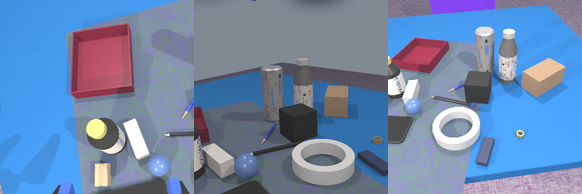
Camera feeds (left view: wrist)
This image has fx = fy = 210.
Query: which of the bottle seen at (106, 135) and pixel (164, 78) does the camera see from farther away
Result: Looks like pixel (164, 78).
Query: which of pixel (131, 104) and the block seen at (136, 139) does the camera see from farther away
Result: Looks like pixel (131, 104).
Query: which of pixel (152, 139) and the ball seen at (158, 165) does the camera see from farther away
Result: Looks like pixel (152, 139).
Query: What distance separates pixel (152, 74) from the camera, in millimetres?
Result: Looks like 463 millimetres.
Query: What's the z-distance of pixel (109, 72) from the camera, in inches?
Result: Estimated at 19.5 inches.
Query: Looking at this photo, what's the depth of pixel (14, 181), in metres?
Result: The depth is 0.474 metres.
